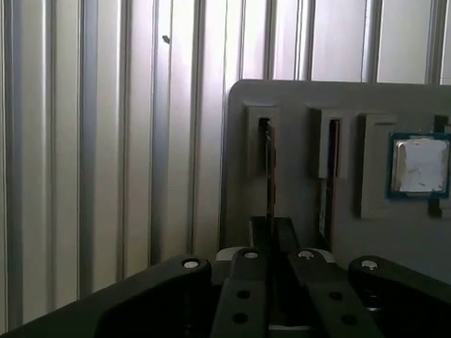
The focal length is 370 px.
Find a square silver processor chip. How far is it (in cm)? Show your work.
Pixel: (420, 156)
Endpoints: (419, 193), (422, 136)
Span in pixels = √((422 − 419)² + (193 − 136)²) = 57 px
True span ≈ 3.1 cm
Depth = focal length × true span / span in pixels = 370 × 3.1 / 57 = 20.1 cm
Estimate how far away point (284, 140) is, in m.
0.203
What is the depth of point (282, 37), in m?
0.209
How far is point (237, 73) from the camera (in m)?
0.208
